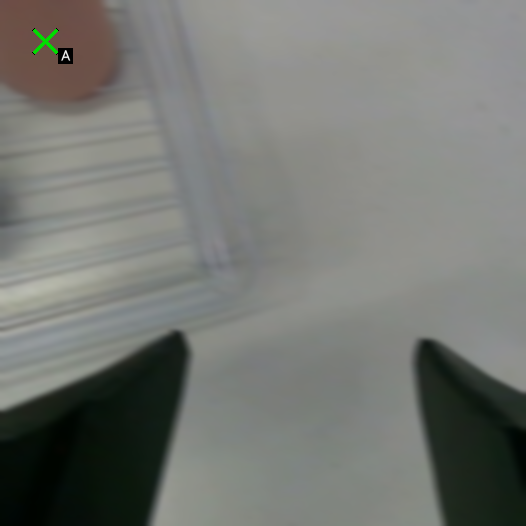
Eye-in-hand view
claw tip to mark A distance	0.264 m
